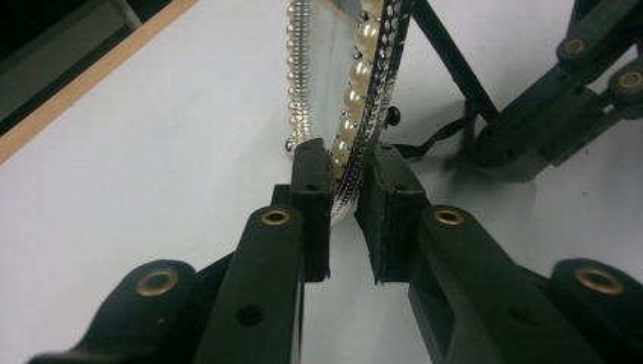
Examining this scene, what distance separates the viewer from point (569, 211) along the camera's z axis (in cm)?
14.5

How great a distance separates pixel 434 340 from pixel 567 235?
0.104m

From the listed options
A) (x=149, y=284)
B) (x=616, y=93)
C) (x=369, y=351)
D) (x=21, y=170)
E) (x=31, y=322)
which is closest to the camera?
(x=149, y=284)

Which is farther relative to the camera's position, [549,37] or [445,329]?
[549,37]

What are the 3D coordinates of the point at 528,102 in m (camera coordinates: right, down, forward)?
(0.076, -0.029, 0.120)

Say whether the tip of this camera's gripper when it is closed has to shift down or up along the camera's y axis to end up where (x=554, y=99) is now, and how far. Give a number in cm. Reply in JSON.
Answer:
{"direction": "up", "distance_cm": 2.4}

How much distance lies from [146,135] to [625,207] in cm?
29.2

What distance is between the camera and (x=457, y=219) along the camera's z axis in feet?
0.254

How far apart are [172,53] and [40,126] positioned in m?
0.146

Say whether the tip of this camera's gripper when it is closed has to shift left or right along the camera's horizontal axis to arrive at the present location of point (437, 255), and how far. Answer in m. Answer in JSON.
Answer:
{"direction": "right", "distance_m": 0.020}

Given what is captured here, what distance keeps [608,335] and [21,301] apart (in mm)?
256

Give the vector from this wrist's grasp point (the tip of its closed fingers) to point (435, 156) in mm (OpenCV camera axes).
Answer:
(57, -9, 71)

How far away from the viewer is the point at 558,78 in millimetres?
114

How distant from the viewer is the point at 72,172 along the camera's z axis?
247 mm

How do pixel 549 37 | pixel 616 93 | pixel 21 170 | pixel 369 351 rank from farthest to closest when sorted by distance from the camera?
pixel 21 170, pixel 549 37, pixel 369 351, pixel 616 93

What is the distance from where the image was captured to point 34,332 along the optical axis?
17.1cm

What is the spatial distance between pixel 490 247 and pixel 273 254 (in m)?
0.044

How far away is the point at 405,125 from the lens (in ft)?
0.651

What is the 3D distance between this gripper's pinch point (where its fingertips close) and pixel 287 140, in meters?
0.110

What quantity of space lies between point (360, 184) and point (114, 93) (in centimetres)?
29.9

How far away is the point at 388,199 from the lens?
0.271ft

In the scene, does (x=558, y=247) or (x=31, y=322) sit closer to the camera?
(x=558, y=247)

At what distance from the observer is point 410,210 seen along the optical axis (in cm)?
8.4

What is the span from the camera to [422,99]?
0.684 ft

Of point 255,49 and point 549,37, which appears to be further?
point 255,49

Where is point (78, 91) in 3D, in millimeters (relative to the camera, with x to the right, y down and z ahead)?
(-264, -98, 354)

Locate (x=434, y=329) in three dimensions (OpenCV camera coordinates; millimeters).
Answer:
(26, 33, 74)
